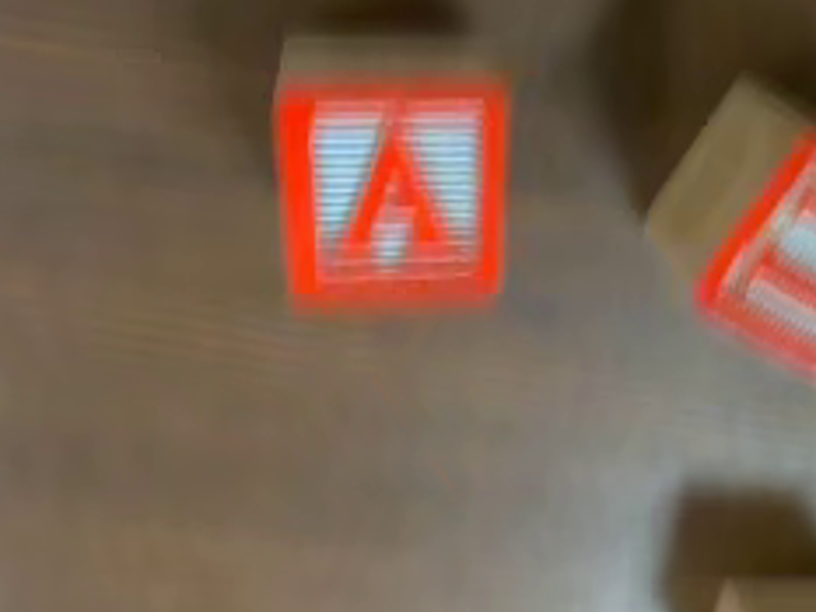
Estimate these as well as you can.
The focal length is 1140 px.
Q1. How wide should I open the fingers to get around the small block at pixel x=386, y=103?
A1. It measures about 1.2 inches.

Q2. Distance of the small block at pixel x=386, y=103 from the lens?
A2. Roughly 5.8 inches.

